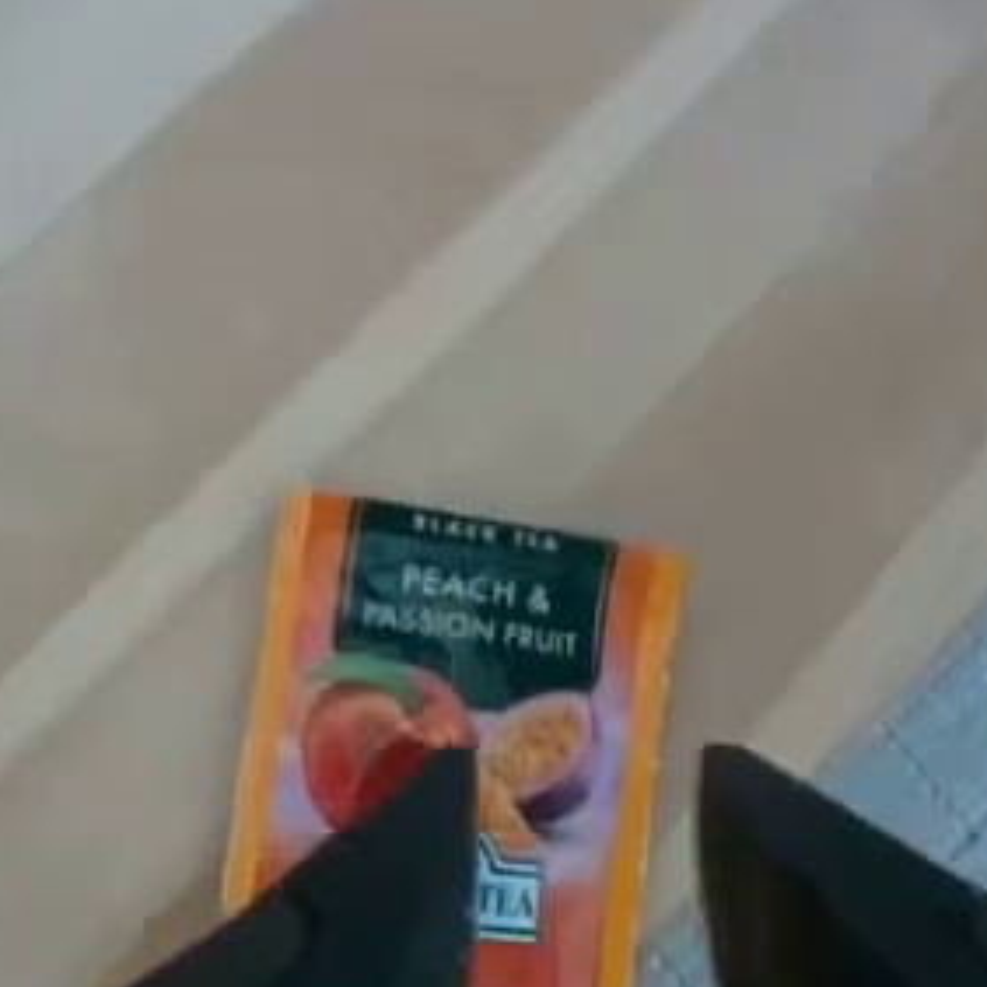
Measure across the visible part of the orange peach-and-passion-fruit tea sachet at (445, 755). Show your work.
Real size ~ 6.4 cm
Edges: (251, 725), (652, 788)
Apparent size = sqrt((652 - 251)**2 + (788 - 725)**2) = 406 px
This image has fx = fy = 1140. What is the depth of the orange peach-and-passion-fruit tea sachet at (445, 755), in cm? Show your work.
Depth = focal length * real size / apparent size = 1140 * 6.4 / 406 = 18.0 cm
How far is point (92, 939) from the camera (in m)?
0.167
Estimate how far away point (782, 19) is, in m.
0.208
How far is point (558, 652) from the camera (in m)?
0.184
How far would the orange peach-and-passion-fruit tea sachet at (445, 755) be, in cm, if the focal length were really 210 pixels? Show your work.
Depth = focal length * real size / apparent size = 210 * 6.4 / 406 = 3.3 cm
